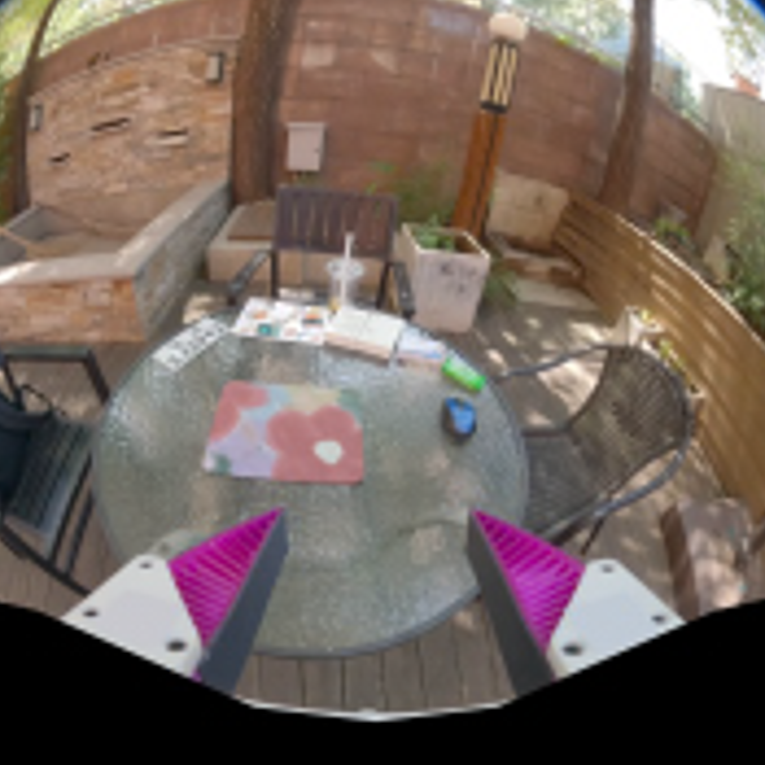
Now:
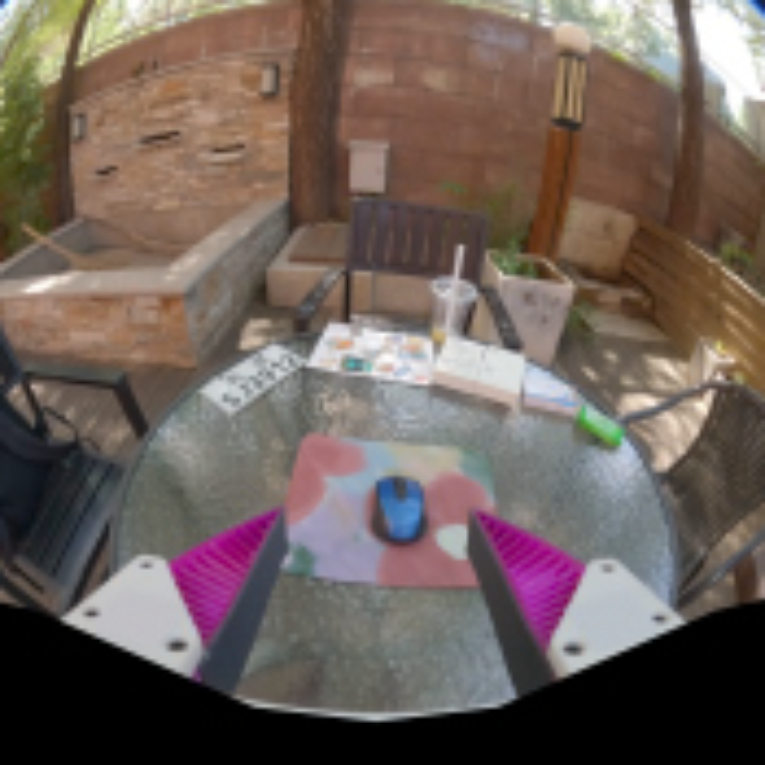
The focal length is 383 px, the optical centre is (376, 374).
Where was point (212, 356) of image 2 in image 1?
[158, 330]
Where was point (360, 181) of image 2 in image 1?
[297, 160]
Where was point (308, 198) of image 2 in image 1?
[247, 179]
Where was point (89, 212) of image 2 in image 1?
[43, 199]
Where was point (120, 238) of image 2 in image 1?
[71, 223]
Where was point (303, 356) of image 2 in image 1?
[228, 325]
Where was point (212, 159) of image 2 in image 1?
[158, 144]
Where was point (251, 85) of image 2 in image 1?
[197, 72]
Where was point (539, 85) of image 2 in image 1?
[477, 67]
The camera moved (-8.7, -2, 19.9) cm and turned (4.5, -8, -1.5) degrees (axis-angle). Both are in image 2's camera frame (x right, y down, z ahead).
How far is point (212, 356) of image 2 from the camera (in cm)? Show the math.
Match in image 1: (158, 330)
Lens distortion: too large to triangulate
Estimated depth: about 190.8 cm
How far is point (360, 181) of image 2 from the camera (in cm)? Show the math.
Match in image 1: (297, 160)
Lens distortion: too large to triangulate
Estimated depth: about 296.8 cm
